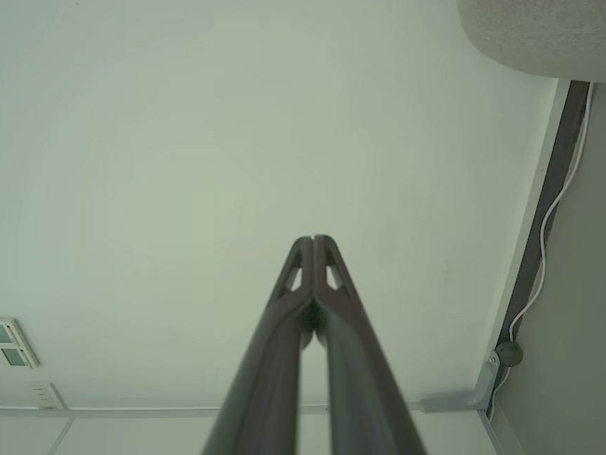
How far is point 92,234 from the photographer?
64.1cm

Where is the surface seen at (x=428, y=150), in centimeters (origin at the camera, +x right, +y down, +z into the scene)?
(21.4, -13.1, 58.1)

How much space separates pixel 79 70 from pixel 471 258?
0.76 m

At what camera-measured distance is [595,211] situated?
54.2 cm

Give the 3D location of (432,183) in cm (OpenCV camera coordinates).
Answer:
(23.1, -7.9, 61.0)

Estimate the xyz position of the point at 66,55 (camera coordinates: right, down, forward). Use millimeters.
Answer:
(-354, -257, 498)

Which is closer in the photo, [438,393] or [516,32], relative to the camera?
[516,32]

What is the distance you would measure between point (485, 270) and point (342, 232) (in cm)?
31.3

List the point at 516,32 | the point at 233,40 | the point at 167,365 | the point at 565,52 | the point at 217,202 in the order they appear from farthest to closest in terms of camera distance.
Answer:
the point at 167,365 > the point at 217,202 > the point at 233,40 > the point at 516,32 > the point at 565,52

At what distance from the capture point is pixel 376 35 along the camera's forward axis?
49.4 centimetres

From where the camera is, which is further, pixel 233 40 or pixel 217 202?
pixel 217 202

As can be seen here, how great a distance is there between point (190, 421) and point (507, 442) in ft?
2.45

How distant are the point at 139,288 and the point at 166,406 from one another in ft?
1.22

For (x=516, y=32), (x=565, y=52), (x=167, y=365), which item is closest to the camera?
(x=565, y=52)

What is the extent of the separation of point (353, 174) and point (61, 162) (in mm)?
500

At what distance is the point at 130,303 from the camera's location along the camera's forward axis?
72.0 cm

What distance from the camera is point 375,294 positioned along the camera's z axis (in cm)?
72.5

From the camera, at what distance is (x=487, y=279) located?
28.11 inches

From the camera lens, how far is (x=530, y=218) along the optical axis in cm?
63.8

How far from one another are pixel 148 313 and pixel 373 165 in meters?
0.55

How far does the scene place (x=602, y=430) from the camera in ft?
1.79

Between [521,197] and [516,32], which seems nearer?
[516,32]

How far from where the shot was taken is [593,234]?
0.55m
